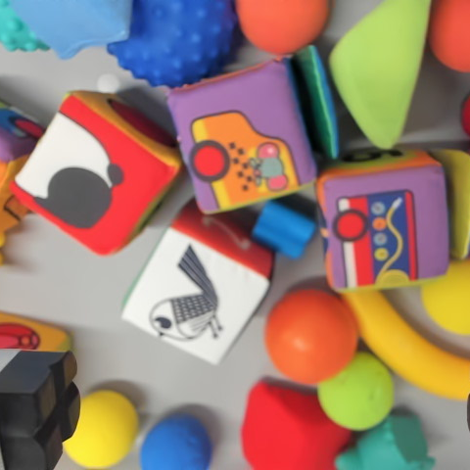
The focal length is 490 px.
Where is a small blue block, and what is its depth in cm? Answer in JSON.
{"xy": [283, 229], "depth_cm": 36.9}
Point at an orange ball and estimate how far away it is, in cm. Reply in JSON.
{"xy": [310, 335], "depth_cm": 36.1}
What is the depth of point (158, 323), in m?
0.344
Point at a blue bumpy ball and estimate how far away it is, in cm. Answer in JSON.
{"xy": [180, 43], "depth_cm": 29.0}
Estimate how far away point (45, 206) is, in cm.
31.7
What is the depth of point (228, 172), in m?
0.308
